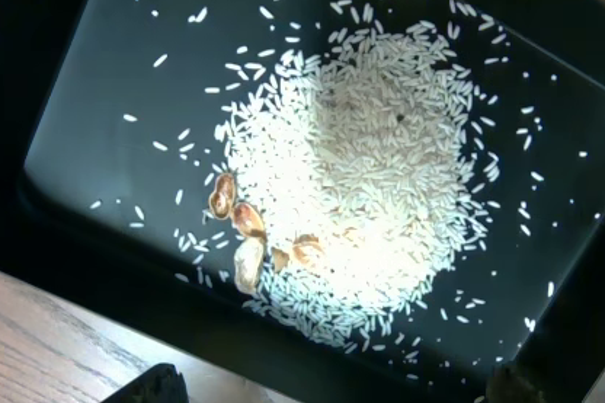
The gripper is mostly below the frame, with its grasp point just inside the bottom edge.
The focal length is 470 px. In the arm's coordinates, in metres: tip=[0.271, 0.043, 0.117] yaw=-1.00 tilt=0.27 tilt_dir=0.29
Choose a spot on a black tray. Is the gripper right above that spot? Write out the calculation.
Black tray: at (7, 211)
Spot straight below the gripper: (311, 242)
Gap right in the picture ≈ -0.129 m
Gap up in the picture ≈ 0.015 m
Picture right, in the arm's axes = (cos(yaw), sin(yaw)) = (cos(-1.00), sin(-1.00)) = (0.540, -0.841)
Picture up, in the arm's axes = (-sin(yaw), cos(yaw)) = (0.841, 0.540)
Move = gap right * picture right + gap up * picture up = -0.129 * (0.540, -0.841) + 0.015 * (0.841, 0.540) = (-0.057, 0.117) m
Goal = tip + move = (0.271, 0.043) + (-0.057, 0.117) = (0.214, 0.160) m
Distance to move = sqrt((-0.057)^2 + 0.117^2) = 0.130 m
Lined up (within 0.02 m)? 0.130 >= 0.02, so no
